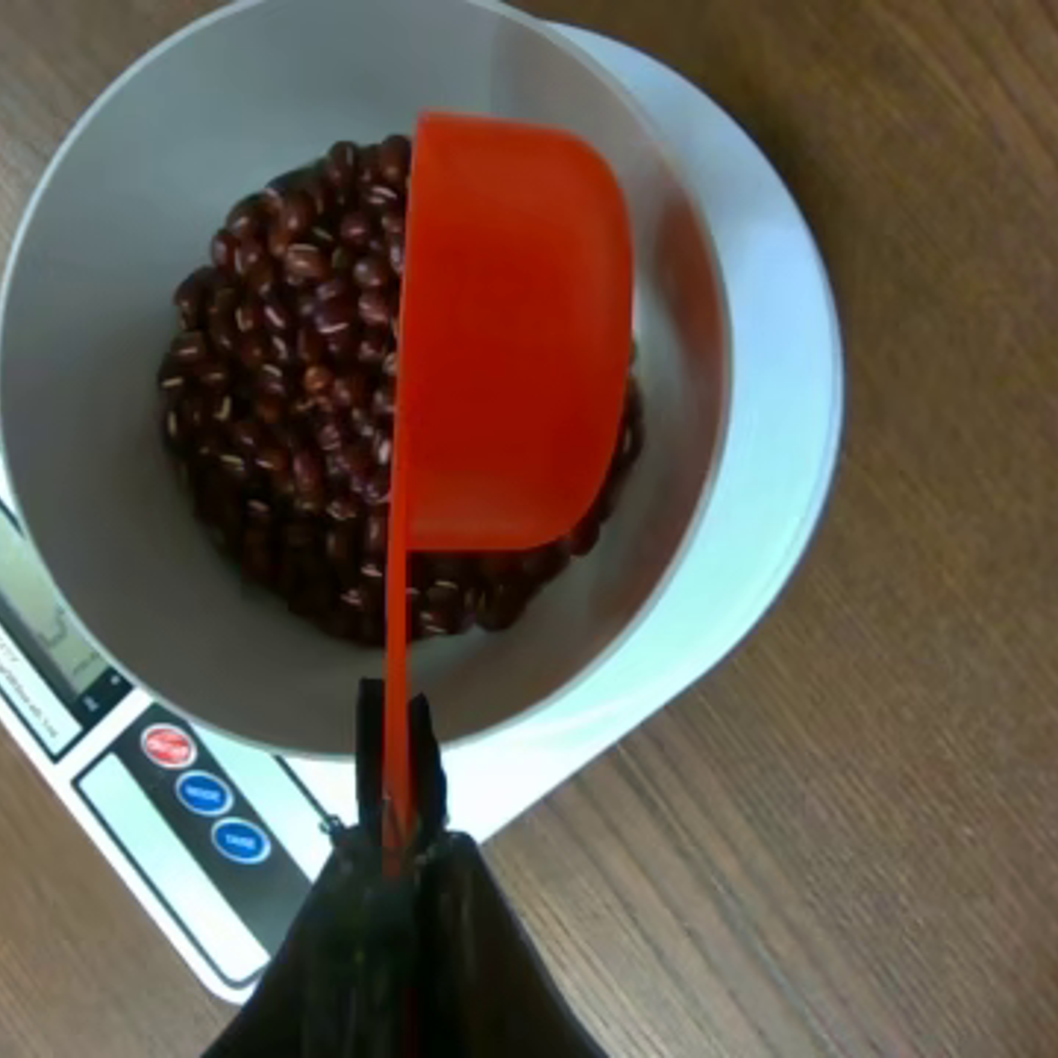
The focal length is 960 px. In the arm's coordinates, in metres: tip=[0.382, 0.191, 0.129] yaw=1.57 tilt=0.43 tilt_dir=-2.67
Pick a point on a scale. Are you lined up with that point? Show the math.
Scale: pixel (204, 809)
Going straight down, the gripper lands at: (492, 740)
Offset right in the image ≈ -0.080 m
Offset up in the image ≈ -0.040 m
Image right, in the arm's axes = (cos(yaw), sin(yaw)) = (cos(1.57), sin(1.57)) = (0.001, 1.000)
Image up, in the arm's axes = (-sin(yaw), cos(yaw)) = (-1.000, 0.001)
Move = offset right × image right + offset up × image up = -0.080 × (0.001, 1.000) + (-0.040) × (-1.000, 0.001) = (0.040, -0.080) m
Target = tip + move = (0.382, 0.191) + (0.040, -0.080) = (0.422, 0.111) m
Distance to move = √(0.040² + (-0.080)²) = 0.089 m
Lined up (within 0.02 m)? 0.089 ≥ 0.02, so no
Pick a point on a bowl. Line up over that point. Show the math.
Bowl: pixel (289, 74)
Going straight down, the gripper lands at: (492, 740)
Offset right in the image ≈ -0.037 m
Offset up in the image ≈ 0.109 m
Image right, in the arm's axes = (cos(yaw), sin(yaw)) = (cos(1.57), sin(1.57)) = (0.001, 1.000)
Image up, in the arm's axes = (-sin(yaw), cos(yaw)) = (-1.000, 0.001)
Move = offset right × image right + offset up × image up = -0.037 × (0.001, 1.000) + 0.109 × (-1.000, 0.001) = (-0.109, -0.037) m
Target = tip + move = (0.382, 0.191) + (-0.109, -0.037) = (0.273, 0.154) m
Distance to move = √((-0.109)² + (-0.037)²) = 0.115 m
Lined up before the move (within 0.02 m)? 0.115 ≥ 0.02, so no
